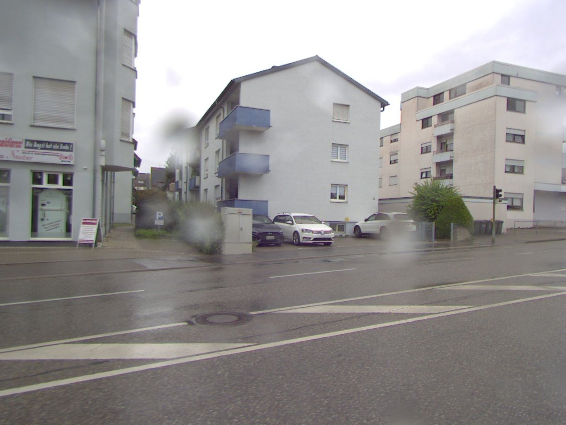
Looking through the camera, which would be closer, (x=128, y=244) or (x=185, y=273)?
(x=185, y=273)

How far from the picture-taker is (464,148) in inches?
1599

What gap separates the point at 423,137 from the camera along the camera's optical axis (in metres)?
46.2

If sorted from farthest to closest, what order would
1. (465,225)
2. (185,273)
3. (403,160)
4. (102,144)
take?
(403,160) > (465,225) > (102,144) > (185,273)

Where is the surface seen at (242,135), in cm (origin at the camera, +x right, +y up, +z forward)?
(-254, 455, 2507)

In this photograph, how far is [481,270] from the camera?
35.3ft

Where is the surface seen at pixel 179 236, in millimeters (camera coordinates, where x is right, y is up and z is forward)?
(-5418, -1205, 20946)

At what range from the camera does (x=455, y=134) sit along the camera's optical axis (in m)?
41.6

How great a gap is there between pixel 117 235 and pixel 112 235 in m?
0.27

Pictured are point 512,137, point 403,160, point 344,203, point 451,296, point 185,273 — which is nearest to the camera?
point 451,296

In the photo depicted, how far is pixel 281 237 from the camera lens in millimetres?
17736

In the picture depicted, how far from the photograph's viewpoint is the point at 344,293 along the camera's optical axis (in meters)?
27.7

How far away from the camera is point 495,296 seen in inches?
300

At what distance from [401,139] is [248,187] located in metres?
30.6

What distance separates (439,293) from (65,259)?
9.72m

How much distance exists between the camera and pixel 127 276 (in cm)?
927

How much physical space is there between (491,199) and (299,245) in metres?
13.2

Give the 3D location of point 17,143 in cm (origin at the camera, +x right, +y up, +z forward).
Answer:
(-934, 232, 1410)

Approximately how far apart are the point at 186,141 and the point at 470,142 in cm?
2847

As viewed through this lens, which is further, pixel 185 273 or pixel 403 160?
pixel 403 160

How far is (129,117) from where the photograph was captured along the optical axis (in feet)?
57.2

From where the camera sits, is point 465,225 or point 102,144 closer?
point 102,144

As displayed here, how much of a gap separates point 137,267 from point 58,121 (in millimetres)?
7772
